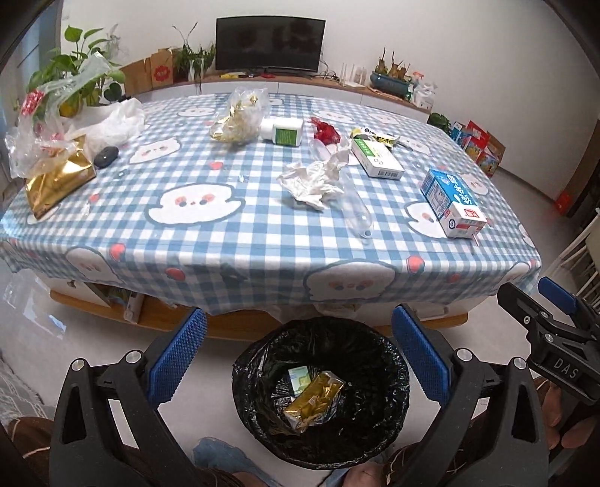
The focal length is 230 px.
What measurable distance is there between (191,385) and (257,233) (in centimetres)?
52.1

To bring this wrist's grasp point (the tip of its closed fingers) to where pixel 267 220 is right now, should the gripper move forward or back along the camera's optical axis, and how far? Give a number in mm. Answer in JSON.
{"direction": "forward", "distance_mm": 123}

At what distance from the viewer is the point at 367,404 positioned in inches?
15.09

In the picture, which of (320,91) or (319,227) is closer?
(319,227)

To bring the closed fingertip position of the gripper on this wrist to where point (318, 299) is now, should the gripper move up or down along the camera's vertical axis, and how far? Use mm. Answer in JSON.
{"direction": "down", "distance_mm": 31}

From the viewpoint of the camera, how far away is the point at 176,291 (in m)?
0.247

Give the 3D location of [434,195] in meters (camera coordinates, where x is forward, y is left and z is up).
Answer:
(0.303, -0.207, 0.077)

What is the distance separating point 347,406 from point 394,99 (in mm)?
1743

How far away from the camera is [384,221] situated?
27.6cm

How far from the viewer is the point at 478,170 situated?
478 mm

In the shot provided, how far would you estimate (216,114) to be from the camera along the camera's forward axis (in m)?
0.448

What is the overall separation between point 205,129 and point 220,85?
47.42 inches

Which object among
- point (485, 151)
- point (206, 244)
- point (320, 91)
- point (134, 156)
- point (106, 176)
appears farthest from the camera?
point (485, 151)

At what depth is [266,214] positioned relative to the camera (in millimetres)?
259

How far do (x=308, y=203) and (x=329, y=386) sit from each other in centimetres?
42.1

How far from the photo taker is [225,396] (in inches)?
19.30

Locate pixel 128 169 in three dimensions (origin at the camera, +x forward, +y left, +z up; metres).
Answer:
(0.294, 0.282, 0.127)

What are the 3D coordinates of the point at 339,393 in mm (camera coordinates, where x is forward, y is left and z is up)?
(481, -102, -364)

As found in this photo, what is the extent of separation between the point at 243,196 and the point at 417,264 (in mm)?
222

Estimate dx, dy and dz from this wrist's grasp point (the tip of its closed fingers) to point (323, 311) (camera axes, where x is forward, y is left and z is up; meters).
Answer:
(0.277, -0.046, -0.085)

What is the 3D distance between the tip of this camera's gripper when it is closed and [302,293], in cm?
13.3

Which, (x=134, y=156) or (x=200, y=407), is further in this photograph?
(x=200, y=407)

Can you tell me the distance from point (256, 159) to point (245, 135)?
49 millimetres

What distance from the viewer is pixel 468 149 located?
63.77 inches

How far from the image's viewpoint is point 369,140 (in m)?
0.410

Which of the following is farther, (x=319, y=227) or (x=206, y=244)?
(x=319, y=227)

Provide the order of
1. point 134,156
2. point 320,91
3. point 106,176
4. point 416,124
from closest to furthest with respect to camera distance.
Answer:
point 106,176
point 134,156
point 416,124
point 320,91
